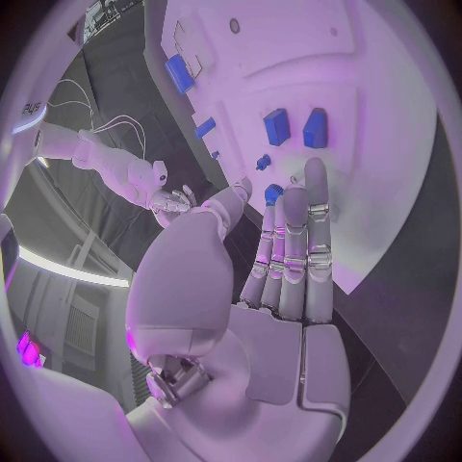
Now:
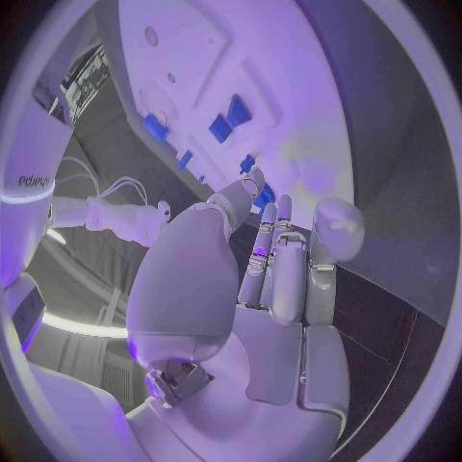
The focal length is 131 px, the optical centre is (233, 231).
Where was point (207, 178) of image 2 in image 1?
[221, 157]
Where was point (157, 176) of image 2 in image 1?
[159, 125]
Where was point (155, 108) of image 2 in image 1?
[190, 52]
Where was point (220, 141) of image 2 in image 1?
[271, 142]
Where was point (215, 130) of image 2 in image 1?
[272, 126]
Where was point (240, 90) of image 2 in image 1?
[330, 111]
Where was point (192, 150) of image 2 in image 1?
[217, 121]
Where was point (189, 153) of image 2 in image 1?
[212, 122]
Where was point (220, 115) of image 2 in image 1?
[285, 114]
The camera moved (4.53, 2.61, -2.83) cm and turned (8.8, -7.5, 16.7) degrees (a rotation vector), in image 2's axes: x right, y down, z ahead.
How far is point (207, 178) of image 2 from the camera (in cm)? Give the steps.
In image 1: (221, 157)
Lens distortion: too large to triangulate
Depth ≈ 31.3 cm
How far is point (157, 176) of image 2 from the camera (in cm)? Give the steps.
In image 1: (159, 125)
Lens distortion: too large to triangulate
Depth ≈ 97.9 cm
